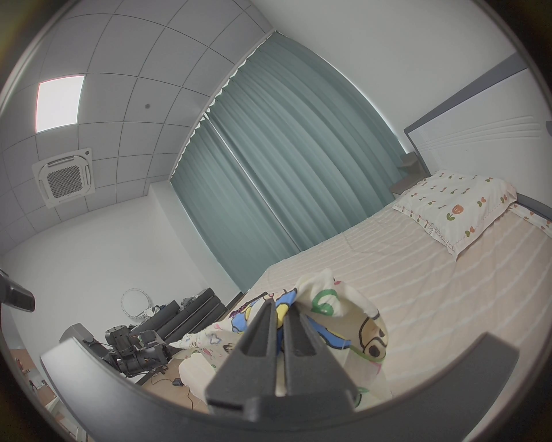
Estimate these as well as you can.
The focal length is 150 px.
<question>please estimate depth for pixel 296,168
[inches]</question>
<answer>64.2</answer>
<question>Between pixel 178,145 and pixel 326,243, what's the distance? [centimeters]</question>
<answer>282.1</answer>
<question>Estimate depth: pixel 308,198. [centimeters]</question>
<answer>168.0</answer>
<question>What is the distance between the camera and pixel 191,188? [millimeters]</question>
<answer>2512</answer>
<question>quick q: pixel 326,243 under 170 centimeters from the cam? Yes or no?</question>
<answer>yes</answer>
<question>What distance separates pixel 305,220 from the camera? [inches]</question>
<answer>70.1</answer>
